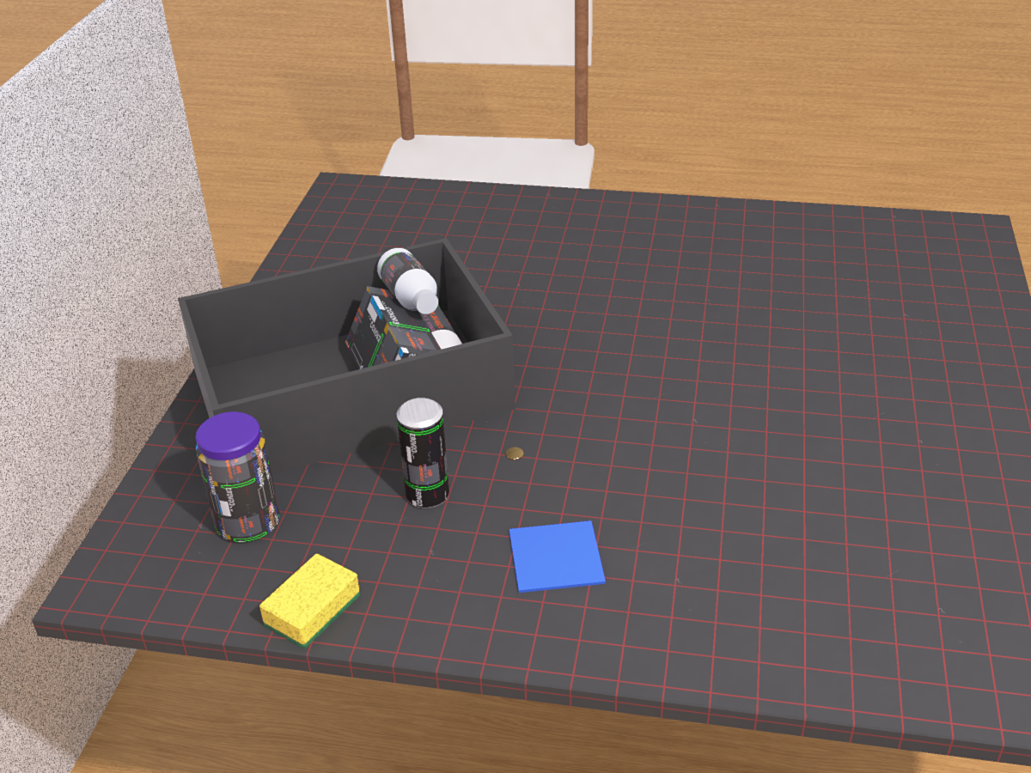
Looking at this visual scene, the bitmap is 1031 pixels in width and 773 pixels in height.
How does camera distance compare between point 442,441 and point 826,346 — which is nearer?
point 442,441

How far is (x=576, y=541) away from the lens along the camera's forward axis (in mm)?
1415

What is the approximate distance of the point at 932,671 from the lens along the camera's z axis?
49.53 inches

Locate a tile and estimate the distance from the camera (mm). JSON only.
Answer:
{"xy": [556, 556], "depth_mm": 1396}

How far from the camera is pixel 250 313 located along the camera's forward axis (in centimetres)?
167.8

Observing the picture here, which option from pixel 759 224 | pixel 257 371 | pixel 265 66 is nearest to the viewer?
pixel 257 371

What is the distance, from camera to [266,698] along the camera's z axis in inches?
81.01

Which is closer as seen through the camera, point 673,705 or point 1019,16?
point 673,705

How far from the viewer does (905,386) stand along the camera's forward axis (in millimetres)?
1632

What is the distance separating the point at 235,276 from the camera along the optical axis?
10.193ft

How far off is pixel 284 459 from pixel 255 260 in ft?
5.710

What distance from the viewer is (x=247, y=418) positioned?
4.558ft

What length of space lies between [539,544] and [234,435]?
0.367 meters

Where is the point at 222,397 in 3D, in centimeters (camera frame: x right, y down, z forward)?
(-39.7, 1.5, 165.1)

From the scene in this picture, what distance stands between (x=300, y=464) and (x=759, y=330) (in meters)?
0.676

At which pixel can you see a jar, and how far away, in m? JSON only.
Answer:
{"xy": [237, 477], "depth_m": 1.367}

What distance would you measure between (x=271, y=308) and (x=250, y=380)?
0.102 m

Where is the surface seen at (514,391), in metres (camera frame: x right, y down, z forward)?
(-0.002, 0.006, 1.598)

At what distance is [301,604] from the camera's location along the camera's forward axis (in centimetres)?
131.0
